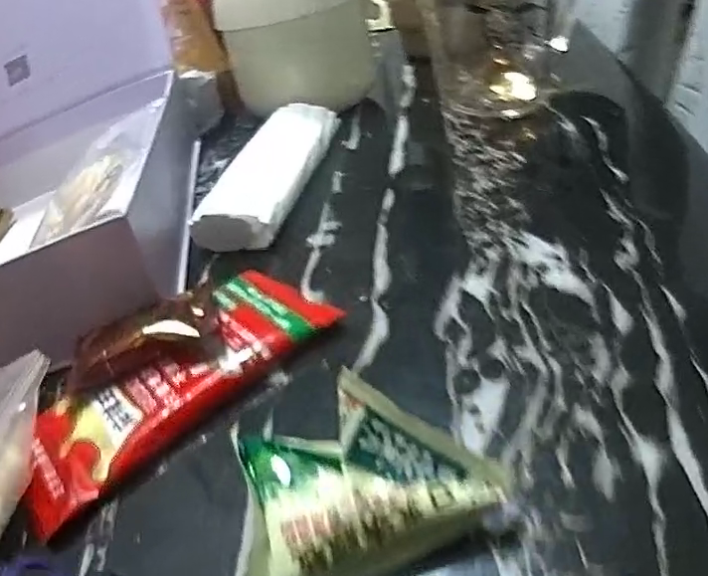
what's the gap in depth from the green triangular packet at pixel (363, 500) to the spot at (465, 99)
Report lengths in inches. approximately 8.6 in
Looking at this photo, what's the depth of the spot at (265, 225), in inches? approximately 11.0 in
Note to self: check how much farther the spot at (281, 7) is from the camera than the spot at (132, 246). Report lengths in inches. approximately 4.7 in
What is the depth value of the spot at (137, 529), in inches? approximately 6.9 in
